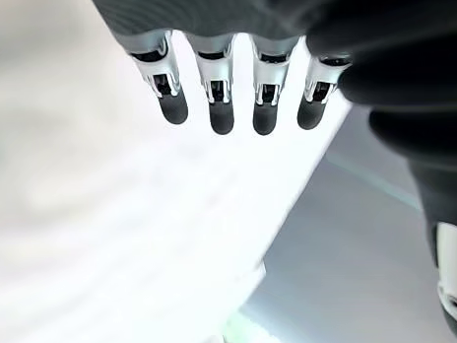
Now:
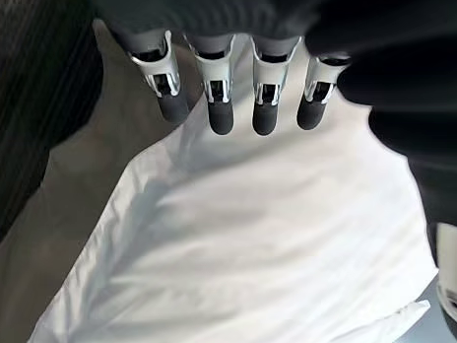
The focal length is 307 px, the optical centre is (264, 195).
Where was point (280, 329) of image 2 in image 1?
[58, 304]
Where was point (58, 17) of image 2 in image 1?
out of view
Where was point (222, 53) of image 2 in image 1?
on the gripper
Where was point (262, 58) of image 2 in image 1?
on the gripper
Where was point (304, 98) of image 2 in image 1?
on the gripper
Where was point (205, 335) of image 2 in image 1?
out of view
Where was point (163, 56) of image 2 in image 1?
on the gripper
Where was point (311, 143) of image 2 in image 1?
[63, 64]
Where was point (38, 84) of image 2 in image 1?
out of view
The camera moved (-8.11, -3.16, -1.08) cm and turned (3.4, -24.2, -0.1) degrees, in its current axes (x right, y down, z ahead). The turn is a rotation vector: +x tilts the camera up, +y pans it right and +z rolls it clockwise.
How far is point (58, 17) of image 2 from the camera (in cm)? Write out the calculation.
Match in image 1: out of view, so can't triangulate
Depth by eye ≈ 69.4 cm
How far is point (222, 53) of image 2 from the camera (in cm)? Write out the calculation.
Match in image 1: it moves with the camera, so can't triangulate
Depth by eye ≈ 12.3 cm
